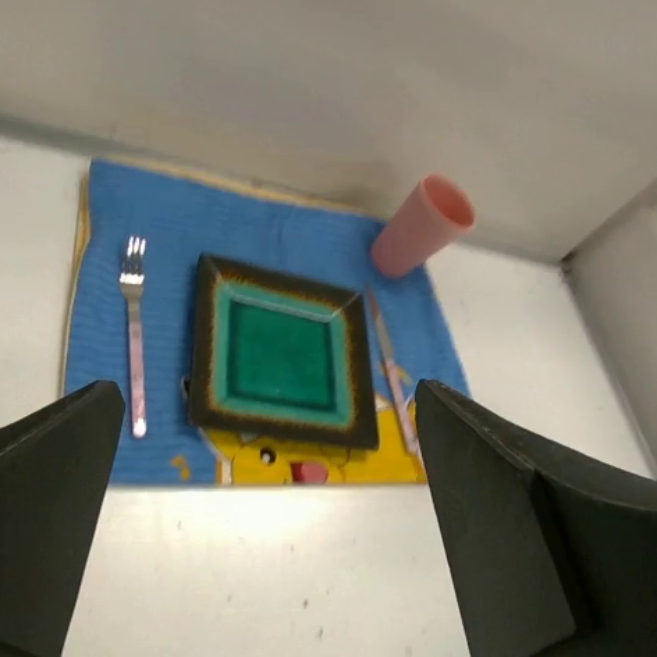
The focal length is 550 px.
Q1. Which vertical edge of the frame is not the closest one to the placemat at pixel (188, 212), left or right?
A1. right

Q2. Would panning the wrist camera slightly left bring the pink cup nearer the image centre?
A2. no

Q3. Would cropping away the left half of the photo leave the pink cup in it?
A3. yes

